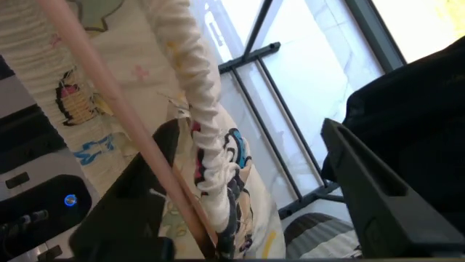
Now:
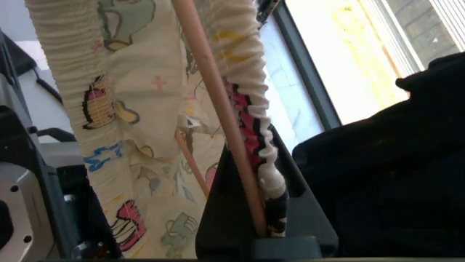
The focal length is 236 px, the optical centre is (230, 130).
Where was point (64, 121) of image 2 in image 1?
hidden
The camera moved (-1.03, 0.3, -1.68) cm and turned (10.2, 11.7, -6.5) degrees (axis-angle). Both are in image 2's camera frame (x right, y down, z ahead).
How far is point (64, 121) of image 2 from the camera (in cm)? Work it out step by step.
Same point in image 1: hidden, so can't triangulate
Depth ~ 92.1 cm
